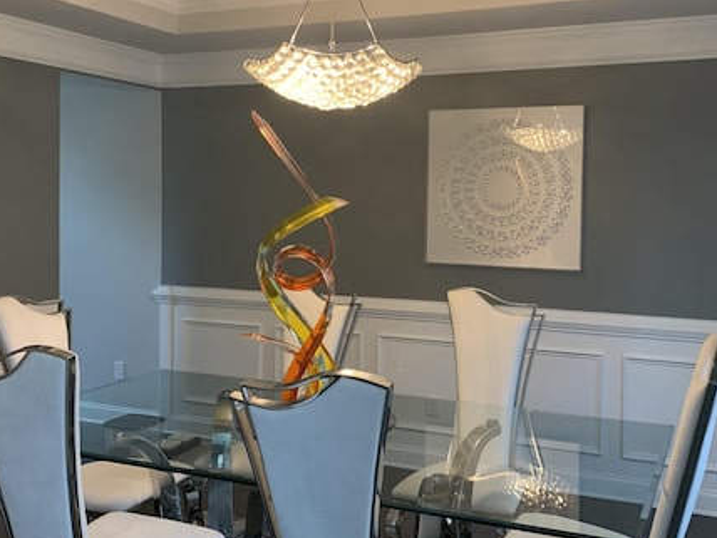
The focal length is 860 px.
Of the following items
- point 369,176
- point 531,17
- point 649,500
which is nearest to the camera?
point 649,500

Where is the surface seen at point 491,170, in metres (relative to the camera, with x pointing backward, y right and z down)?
(-4.46, 0.70, -0.52)

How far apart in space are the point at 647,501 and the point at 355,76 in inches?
67.5

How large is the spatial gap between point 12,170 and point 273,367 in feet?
5.95

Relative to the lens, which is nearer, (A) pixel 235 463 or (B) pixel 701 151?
(A) pixel 235 463

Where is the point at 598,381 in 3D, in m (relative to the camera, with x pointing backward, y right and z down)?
(-4.31, 1.21, 0.57)

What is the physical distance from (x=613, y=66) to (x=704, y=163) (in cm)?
65

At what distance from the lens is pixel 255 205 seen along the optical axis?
518 cm

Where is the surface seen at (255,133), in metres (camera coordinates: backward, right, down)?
(-5.15, -0.62, -0.82)

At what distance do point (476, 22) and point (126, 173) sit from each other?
2.52 meters

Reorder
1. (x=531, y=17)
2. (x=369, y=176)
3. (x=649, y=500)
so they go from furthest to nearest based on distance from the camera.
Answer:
(x=369, y=176), (x=531, y=17), (x=649, y=500)

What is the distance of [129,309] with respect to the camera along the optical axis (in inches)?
217

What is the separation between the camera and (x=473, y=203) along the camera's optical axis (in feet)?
14.8

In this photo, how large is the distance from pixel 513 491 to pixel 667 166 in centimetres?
227

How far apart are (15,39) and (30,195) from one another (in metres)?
0.79

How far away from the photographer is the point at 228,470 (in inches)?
104

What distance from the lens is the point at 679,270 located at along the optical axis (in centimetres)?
413

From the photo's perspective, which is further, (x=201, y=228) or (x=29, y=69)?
(x=201, y=228)

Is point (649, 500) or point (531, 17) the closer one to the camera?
point (649, 500)

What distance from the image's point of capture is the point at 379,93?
317 centimetres

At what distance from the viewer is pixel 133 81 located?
5095 millimetres

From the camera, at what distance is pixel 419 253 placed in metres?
4.72

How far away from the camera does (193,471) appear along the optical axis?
265 cm
